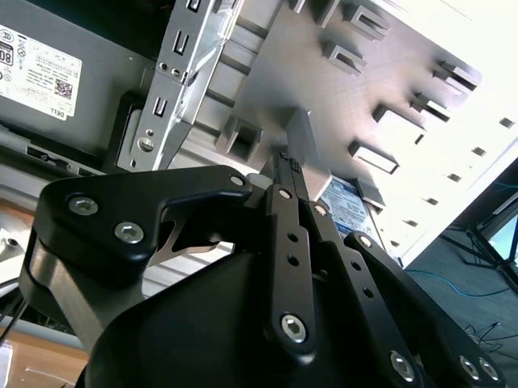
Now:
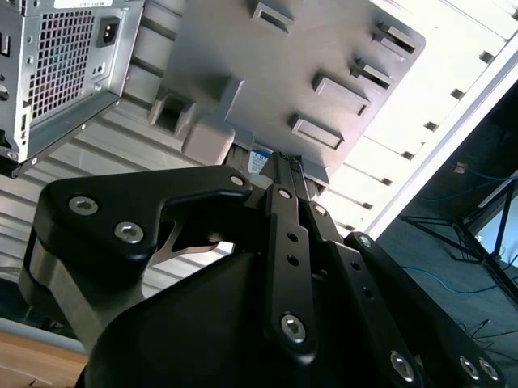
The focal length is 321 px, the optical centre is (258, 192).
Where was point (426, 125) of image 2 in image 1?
[474, 150]
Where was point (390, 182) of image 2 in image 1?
[436, 202]
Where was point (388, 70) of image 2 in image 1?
[446, 103]
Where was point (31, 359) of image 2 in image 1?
[65, 364]
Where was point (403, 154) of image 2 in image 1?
[450, 176]
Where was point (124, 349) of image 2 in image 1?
on the gripper
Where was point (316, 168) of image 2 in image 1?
[372, 191]
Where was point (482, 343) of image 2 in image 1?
[491, 346]
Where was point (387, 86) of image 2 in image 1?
[446, 118]
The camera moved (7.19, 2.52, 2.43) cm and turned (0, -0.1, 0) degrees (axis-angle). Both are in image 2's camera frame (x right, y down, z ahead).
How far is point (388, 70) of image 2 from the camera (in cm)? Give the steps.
Same point in image 1: (446, 103)
Lens distortion: small
Corrected for the turn = (446, 103) rotated by (0, 0.1, 0) degrees = (447, 103)
Disparity in x = 447 - 388 = 59 px
Pixels from centre = 447 - 258 = 189 px
Depth = (focal length * move right - pixels from centre * move ahead) / disparity = (321 * 7.19 - 189 * 2.43) / 59 = (2307.99 - 459.27) / 59 = 1848.72 / 59 = 31.3 cm
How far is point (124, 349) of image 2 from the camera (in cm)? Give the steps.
Same point in image 1: it moves with the camera, so can't triangulate
Estimated depth ~ 5.4 cm
